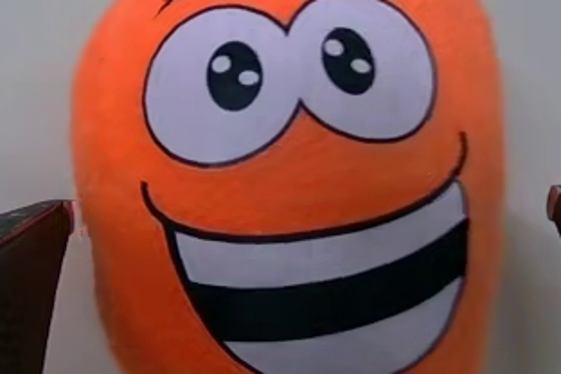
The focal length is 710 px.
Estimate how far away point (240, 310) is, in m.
0.089
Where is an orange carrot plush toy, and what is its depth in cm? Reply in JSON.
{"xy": [288, 126], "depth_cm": 9.1}
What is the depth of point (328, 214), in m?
0.089
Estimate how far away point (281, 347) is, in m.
0.088
